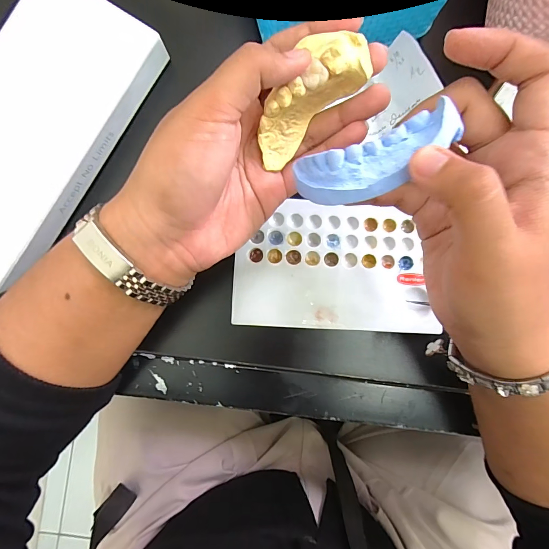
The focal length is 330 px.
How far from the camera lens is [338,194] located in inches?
5.68

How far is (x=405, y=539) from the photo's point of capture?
0.349 m

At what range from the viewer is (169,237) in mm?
155

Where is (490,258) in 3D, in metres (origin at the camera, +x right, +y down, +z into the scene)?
(0.078, -0.006, 0.119)

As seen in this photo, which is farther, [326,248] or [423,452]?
[423,452]

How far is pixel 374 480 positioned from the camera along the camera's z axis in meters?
0.376

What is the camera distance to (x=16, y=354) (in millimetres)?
165

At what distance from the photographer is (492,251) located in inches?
4.64

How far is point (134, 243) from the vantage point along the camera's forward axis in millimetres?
154

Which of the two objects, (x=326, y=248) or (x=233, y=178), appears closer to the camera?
(x=233, y=178)

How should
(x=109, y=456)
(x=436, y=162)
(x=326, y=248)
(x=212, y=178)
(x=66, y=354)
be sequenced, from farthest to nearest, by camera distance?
(x=109, y=456), (x=326, y=248), (x=66, y=354), (x=212, y=178), (x=436, y=162)

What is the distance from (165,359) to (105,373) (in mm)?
50

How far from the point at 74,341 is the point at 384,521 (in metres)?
0.362

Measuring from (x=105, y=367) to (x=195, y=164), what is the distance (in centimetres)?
13.1

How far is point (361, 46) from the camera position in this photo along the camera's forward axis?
15.0 cm

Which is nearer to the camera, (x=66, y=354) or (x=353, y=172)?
(x=353, y=172)

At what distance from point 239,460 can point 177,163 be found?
1.135 ft

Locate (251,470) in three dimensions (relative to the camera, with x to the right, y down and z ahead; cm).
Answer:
(-2.7, 22.3, 37.4)

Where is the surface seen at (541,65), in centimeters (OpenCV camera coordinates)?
(10.3, -8.1, 12.7)

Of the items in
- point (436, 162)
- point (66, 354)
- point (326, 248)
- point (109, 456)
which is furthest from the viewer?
point (109, 456)

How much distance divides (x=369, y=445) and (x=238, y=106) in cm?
41.3

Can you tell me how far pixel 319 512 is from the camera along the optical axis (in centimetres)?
30.9

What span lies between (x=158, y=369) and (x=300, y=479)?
0.212 meters
